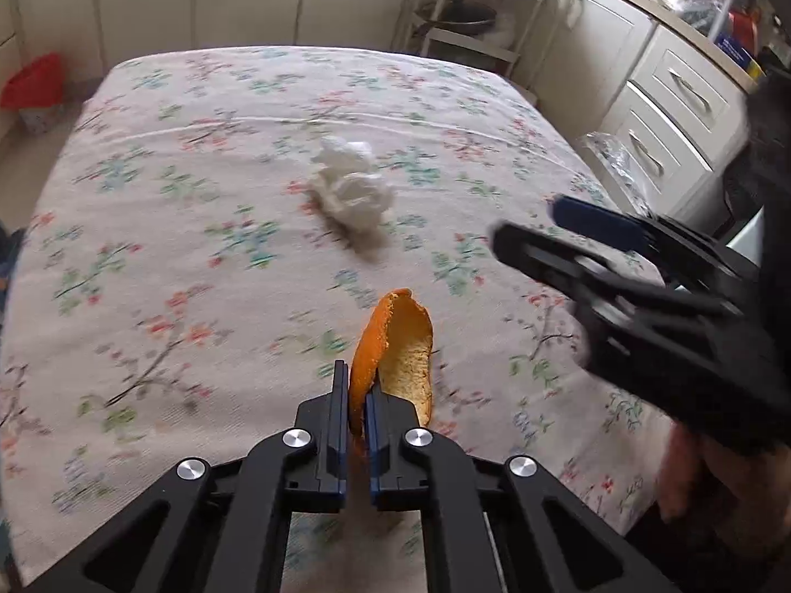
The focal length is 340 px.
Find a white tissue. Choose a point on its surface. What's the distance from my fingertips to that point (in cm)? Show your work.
Where the fingertips would meet: at (349, 373), depth ~ 13.1 cm
White tissue: at (353, 194), depth ~ 17.4 cm
Ahead = object depth - fingertip depth = 17.4 - 13.1 = 4.3 cm
Right of the fingertips ~ 0.2 cm
Down from the fingertips ~ -8.2 cm
Total distance = sqrt(ahead**2 + right**2 + down**2) = sqrt(4.3**2 + 0.2**2 + (-8.2)**2) = 9.3 cm
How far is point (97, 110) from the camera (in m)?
0.20
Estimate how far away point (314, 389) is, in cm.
13.2
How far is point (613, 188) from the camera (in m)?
0.64
